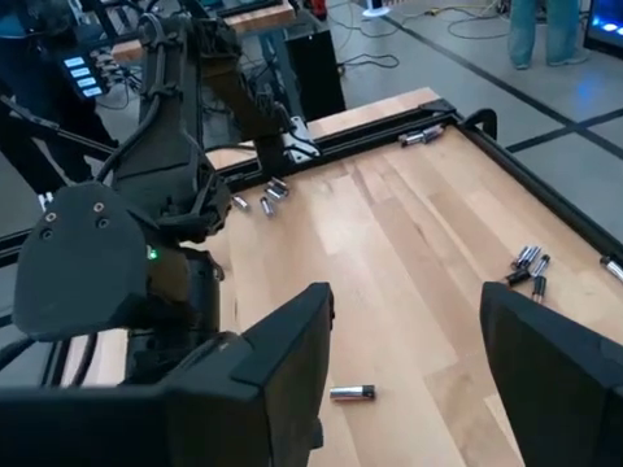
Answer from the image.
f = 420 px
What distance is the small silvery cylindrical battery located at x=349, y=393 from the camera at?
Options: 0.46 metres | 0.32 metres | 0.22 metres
0.46 metres
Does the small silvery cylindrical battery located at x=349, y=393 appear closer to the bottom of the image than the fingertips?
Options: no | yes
yes
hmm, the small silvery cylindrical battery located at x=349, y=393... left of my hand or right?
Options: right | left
left
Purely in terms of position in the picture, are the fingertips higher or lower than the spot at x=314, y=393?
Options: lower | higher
higher
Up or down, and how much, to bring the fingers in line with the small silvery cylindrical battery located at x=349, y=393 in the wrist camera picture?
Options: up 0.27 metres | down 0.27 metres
down 0.27 metres
